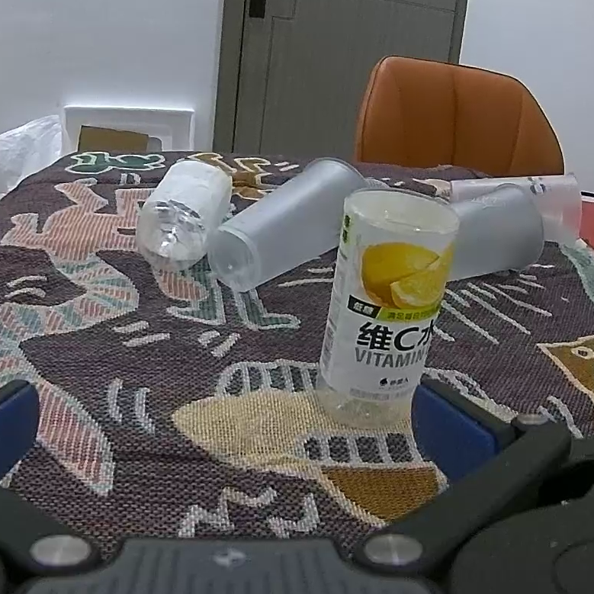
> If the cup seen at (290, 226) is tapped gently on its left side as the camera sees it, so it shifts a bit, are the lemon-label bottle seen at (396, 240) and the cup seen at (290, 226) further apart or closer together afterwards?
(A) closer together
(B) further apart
(A) closer together
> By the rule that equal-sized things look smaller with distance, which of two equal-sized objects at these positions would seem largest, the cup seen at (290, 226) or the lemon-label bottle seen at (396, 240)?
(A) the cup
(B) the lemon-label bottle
(B) the lemon-label bottle
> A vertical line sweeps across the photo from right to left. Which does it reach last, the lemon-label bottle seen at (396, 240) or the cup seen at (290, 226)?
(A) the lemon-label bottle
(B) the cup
(B) the cup
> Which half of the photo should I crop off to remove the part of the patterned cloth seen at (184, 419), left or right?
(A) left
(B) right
(A) left
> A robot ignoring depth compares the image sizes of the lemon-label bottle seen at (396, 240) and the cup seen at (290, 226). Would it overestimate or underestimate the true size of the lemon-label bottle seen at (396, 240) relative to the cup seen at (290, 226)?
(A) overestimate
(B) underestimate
(A) overestimate
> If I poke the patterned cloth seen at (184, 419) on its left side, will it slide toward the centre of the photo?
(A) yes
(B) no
(A) yes
